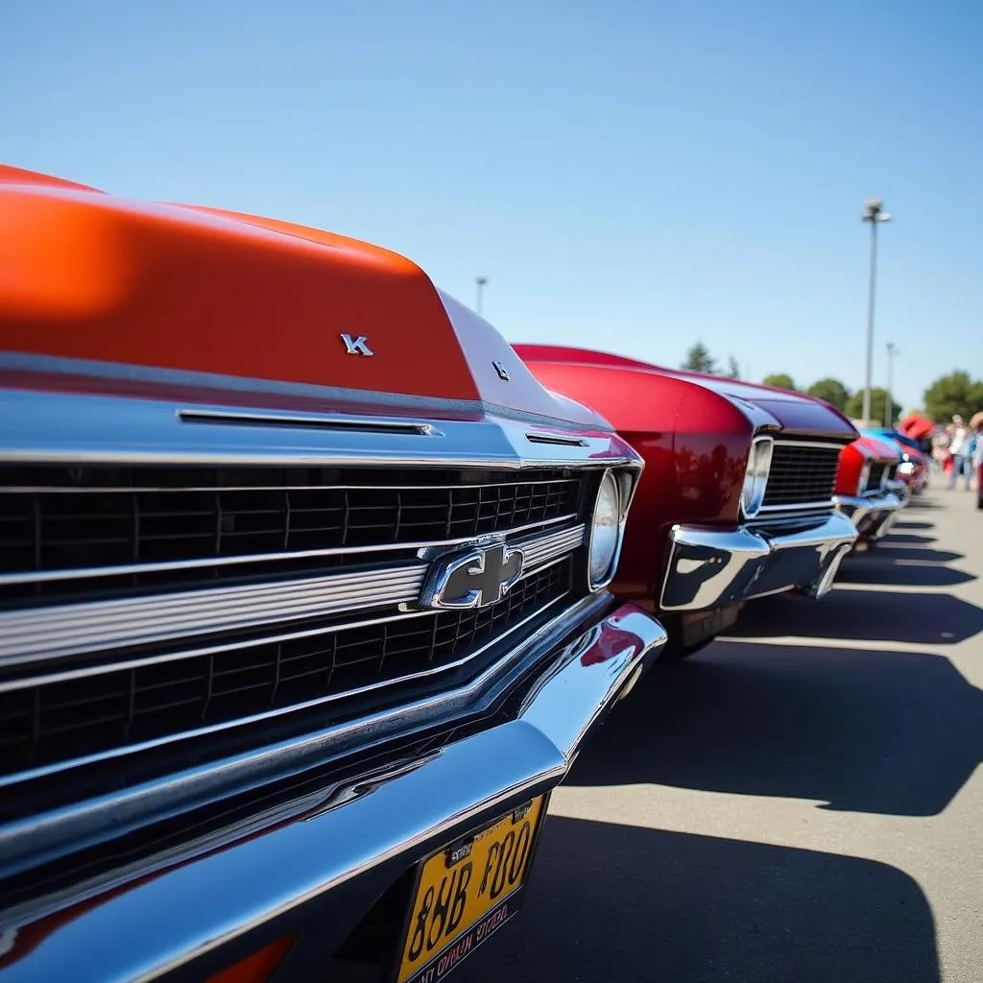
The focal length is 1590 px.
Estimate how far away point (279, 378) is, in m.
2.812
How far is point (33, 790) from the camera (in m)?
2.538
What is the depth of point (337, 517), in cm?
285.5
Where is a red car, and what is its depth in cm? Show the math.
Location: (712, 486)
Edges: (533, 344), (813, 595)
Apparent size = sqrt((813 - 533)^2 + (595 - 344)^2) = 376 px
Physical size ≈ 110.0 cm
Depth = focal length * physical size / apparent size = 1590 * 110.0 / 376 = 465.2 cm
